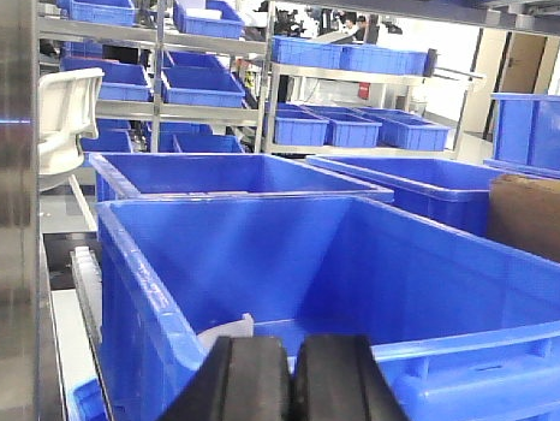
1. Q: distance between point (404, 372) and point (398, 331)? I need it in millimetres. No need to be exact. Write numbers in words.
three hundred forty-seven millimetres
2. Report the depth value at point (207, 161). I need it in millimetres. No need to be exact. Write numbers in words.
one thousand one hundred forty-seven millimetres
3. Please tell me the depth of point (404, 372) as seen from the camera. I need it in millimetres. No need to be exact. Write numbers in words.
three hundred fourteen millimetres
